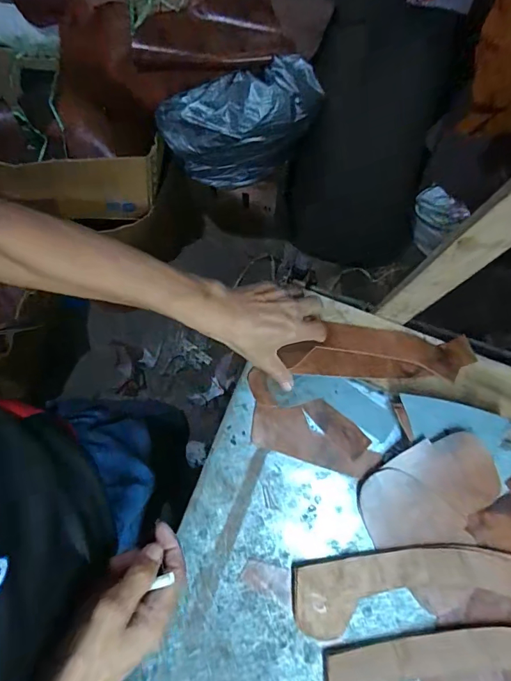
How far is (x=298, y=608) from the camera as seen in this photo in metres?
0.44

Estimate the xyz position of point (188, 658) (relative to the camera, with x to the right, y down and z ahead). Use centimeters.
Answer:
(-7.0, 31.6, 43.2)

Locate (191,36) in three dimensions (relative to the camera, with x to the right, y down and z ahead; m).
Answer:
(-0.157, -0.738, 0.930)

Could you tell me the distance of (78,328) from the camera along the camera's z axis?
4.368 feet

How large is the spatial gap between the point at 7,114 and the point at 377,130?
44.95 inches

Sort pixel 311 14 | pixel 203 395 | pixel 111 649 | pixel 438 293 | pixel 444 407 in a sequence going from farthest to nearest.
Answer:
pixel 203 395, pixel 311 14, pixel 444 407, pixel 438 293, pixel 111 649

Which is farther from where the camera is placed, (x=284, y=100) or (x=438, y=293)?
(x=284, y=100)

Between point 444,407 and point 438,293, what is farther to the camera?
point 444,407

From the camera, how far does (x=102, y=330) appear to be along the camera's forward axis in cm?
134.8

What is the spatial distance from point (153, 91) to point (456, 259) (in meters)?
0.97

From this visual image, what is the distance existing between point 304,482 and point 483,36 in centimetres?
92.0

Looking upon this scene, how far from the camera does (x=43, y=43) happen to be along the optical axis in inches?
42.01

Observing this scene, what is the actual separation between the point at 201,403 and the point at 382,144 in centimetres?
95.8

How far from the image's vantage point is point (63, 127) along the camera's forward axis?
1.21m

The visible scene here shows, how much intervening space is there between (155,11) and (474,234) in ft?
3.37

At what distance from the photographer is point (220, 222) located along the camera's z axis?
1431 millimetres

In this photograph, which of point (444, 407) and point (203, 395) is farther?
point (203, 395)

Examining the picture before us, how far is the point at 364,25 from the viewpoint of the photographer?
0.92 meters

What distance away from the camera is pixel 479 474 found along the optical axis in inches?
18.71

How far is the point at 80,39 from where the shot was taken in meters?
1.02

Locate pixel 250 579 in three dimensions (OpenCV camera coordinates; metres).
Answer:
(-0.008, 0.249, 0.453)

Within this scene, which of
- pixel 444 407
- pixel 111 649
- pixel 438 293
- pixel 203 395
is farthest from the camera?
pixel 203 395

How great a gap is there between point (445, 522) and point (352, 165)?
3.493 ft
